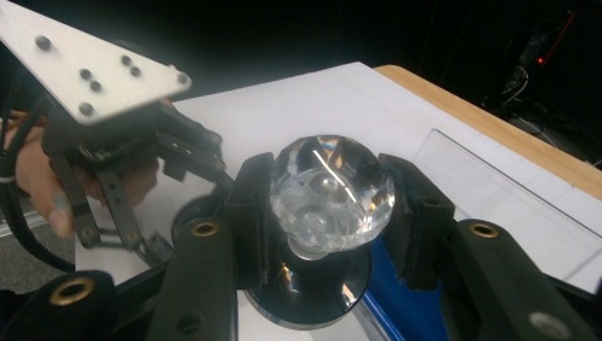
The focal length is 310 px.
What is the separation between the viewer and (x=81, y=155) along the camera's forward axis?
0.188 m

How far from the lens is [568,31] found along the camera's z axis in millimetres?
1546

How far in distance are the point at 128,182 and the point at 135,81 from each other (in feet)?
0.315

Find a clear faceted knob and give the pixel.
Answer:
(330, 188)

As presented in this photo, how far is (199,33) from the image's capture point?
874 millimetres

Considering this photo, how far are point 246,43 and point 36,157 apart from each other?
2.977ft

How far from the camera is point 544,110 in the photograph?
1727 millimetres

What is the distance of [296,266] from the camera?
3.63 inches

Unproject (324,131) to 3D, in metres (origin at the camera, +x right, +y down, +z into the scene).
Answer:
(0.033, -0.053, 0.419)

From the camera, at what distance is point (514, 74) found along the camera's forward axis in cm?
166.0

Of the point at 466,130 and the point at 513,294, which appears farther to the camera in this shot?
the point at 466,130

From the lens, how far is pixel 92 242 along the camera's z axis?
172mm

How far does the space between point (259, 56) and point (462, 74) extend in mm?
947

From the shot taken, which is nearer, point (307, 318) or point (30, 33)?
point (307, 318)

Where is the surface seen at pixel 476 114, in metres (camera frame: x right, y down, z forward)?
(0.289, -0.092, 0.505)

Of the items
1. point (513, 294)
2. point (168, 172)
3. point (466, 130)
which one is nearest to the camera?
point (513, 294)

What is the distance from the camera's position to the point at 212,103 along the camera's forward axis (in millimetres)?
465

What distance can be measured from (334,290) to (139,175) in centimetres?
19.3
